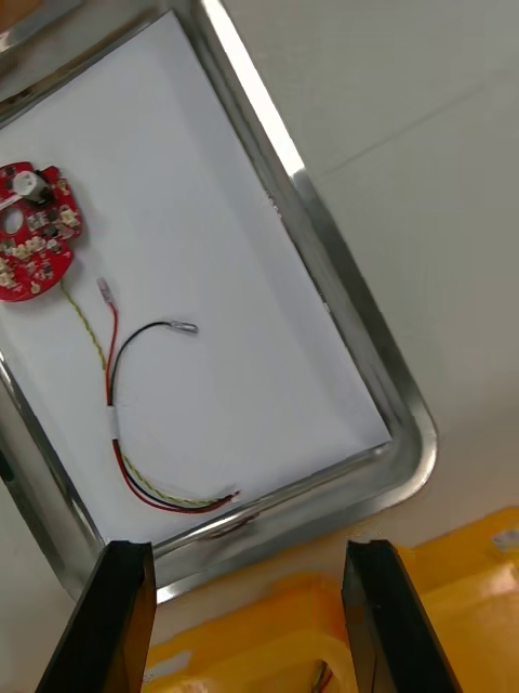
Operator: The board at (32, 245) closer than 65 cm to the lens?
A) No
B) Yes
Robot: B) Yes
Operator: how far away is the surface at (343, 467) from the camera in this shot
A) 151.2 cm
B) 48.5 cm
C) 85.6 cm
D) 27.4 cm
Robot: D) 27.4 cm
Operator: Let me know the depth of the surface at (200, 46).
A) 25.8 cm
B) 105.1 cm
C) 12.7 cm
D) 52.0 cm
Robot: A) 25.8 cm
Operator: Please estimate how far the surface at (123, 115) lies from the board at (32, 245).
A) 10.1 cm
B) 19.4 cm
Robot: A) 10.1 cm
